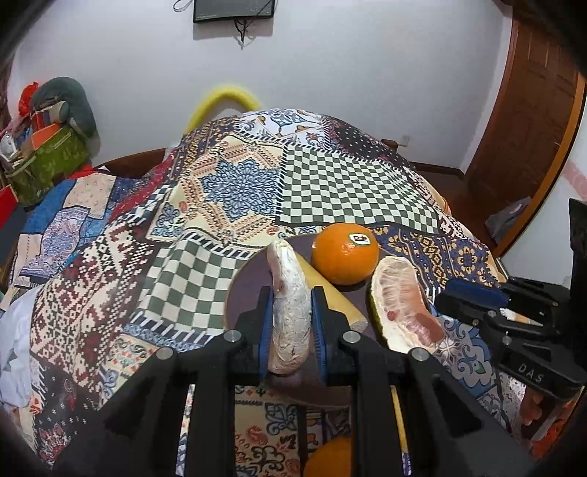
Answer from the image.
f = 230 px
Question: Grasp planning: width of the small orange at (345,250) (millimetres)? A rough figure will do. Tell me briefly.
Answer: My estimate is 66 mm.

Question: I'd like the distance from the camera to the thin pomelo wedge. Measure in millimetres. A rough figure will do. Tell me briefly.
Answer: The camera is 165 mm from the thin pomelo wedge.

